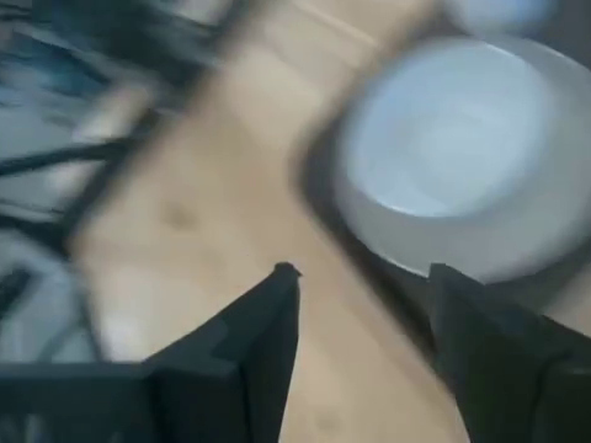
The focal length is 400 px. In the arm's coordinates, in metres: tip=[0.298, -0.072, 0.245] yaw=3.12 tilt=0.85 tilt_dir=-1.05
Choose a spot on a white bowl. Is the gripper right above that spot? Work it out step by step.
White bowl: at (477, 123)
Going straight down, the gripper lands at: (501, 337)
Gap right in the picture: about 0.008 m (as if seen from straight overhead; perspective puts the point's pixel left of the landing spot)
Gap up in the picture: about 0.180 m
Picture right, in the arm's axes = (cos(yaw), sin(yaw)) = (cos(3.12), sin(3.12)) = (-1.000, 0.022)
Picture up, in the arm's axes = (-sin(yaw), cos(yaw)) = (-0.022, -1.000)
Move = gap right * picture right + gap up * picture up = 0.008 * (-1.000, 0.022) + 0.180 * (-0.022, -1.000) = (-0.012, -0.180) m
Goal = tip + move = (0.298, -0.072) + (-0.012, -0.180) = (0.286, -0.252) m
Length of the move = sqrt((-0.012)^2 + (-0.180)^2) = 0.180 m
Lined up (within 0.02 m)? 0.180 >= 0.02, so no
